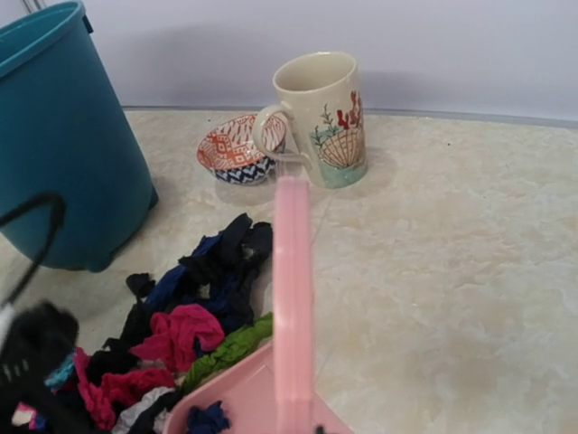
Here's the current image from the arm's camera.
Q: If someone viewed this photo upside down, would the dustpan look lower than the beige mug to them?
[A] yes [B] no
A: B
Q: If the photo is revealed on screen with a downward wipe, which of the dustpan or the handle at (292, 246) shows up first?
[A] the dustpan [B] the handle
A: B
Q: If this were one lens of a stereo pair, which would show the smaller disparity between left and right images: the beige mug or the handle?
[A] the handle [B] the beige mug
A: B
Q: With +z pointing forward from the camera, does the handle have the greater z coordinate compared with the beige mug?
[A] no [B] yes
A: A
